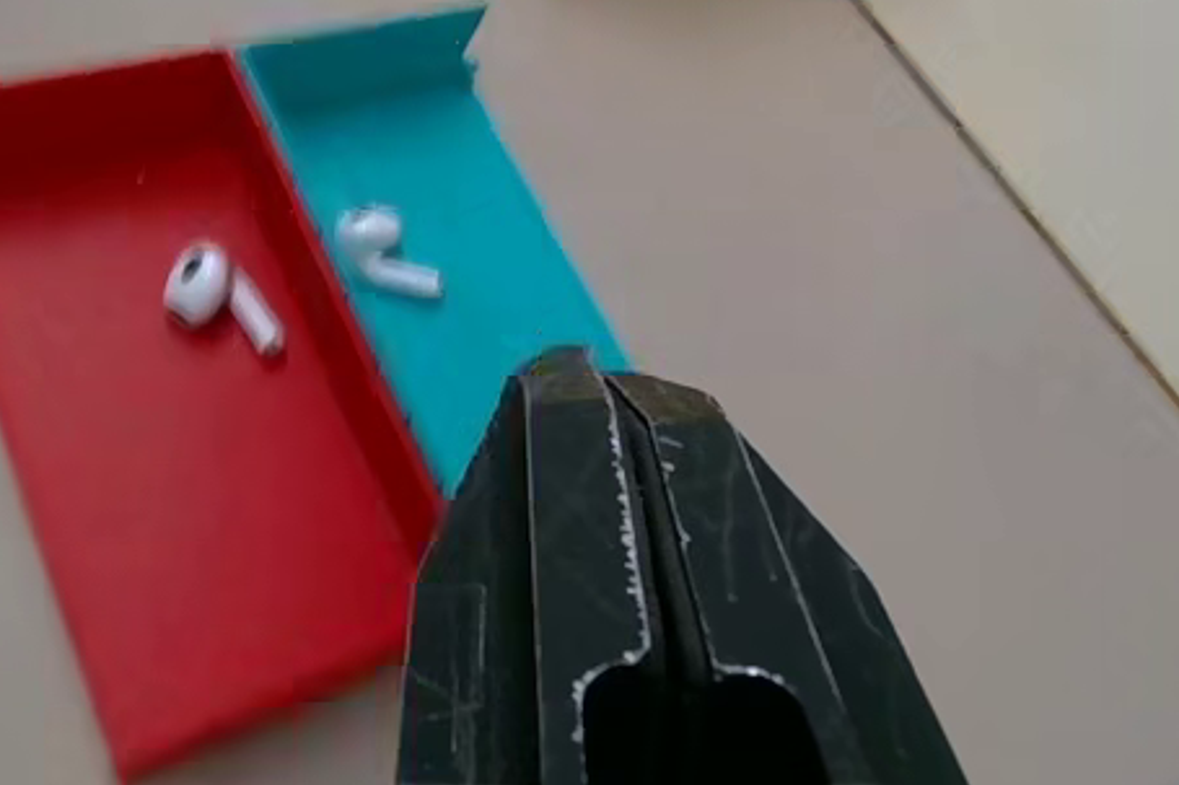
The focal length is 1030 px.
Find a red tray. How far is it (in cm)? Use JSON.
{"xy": [234, 503], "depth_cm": 22.3}
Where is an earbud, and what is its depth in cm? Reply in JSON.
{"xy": [206, 283], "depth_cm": 23.3}
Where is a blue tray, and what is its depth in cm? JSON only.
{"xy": [377, 115], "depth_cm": 28.6}
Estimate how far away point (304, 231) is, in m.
0.234
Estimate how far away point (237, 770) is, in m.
0.199
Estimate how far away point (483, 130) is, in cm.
29.5
